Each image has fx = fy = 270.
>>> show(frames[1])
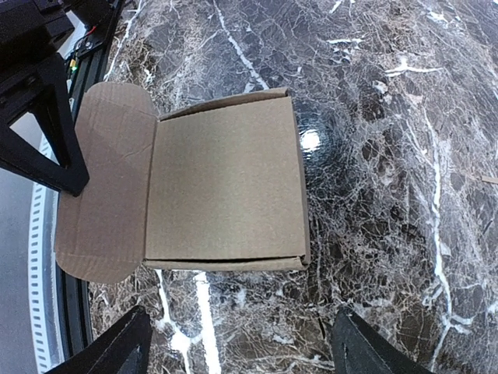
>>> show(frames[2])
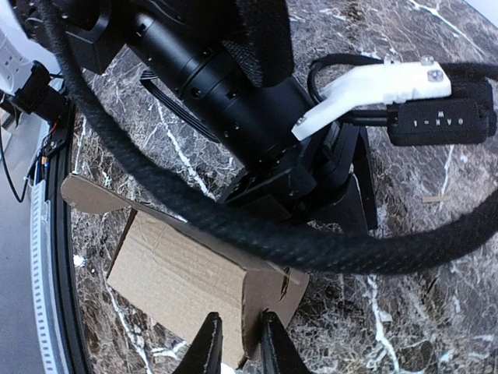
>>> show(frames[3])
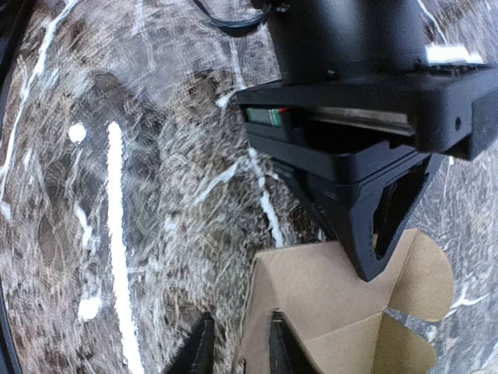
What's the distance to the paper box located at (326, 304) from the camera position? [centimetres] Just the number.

12.5

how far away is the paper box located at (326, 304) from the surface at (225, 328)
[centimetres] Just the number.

6.3

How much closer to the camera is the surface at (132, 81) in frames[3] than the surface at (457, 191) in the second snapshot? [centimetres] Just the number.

3.5

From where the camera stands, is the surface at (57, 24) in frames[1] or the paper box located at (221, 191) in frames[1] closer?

surface at (57, 24) in frames[1]

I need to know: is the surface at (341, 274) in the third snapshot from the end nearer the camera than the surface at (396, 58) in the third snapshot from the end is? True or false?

True

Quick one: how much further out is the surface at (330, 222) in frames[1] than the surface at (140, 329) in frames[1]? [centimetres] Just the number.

11.4

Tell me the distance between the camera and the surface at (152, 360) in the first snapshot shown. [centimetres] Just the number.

19.9

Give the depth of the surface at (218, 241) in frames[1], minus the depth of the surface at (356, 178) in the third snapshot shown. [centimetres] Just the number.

9.3

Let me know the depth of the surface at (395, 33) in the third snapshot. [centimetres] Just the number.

5.8

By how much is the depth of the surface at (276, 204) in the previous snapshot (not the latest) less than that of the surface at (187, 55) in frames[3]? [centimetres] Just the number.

4.4

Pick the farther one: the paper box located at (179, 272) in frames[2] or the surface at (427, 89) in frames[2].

paper box located at (179, 272) in frames[2]

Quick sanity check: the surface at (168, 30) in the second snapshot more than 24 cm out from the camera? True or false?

False

